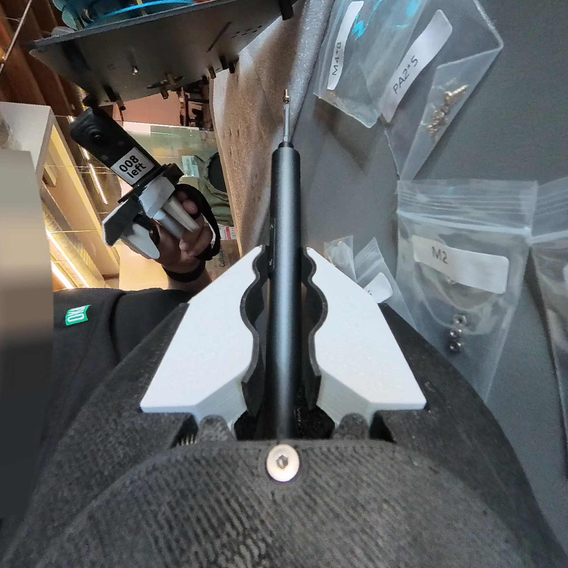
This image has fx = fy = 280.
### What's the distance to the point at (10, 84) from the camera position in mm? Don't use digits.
three thousand five hundred thirty-nine millimetres

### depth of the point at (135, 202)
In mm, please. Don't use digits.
three hundred one millimetres

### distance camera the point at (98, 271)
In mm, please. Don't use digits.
five thousand thirteen millimetres

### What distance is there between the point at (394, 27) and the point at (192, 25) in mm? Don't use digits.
one hundred four millimetres

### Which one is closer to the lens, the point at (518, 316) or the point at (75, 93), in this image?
the point at (518, 316)

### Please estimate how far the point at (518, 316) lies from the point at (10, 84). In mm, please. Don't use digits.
five thousand seven hundred twenty millimetres

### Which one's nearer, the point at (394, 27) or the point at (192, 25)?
the point at (394, 27)

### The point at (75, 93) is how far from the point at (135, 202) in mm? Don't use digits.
six thousand two hundred seventy-two millimetres

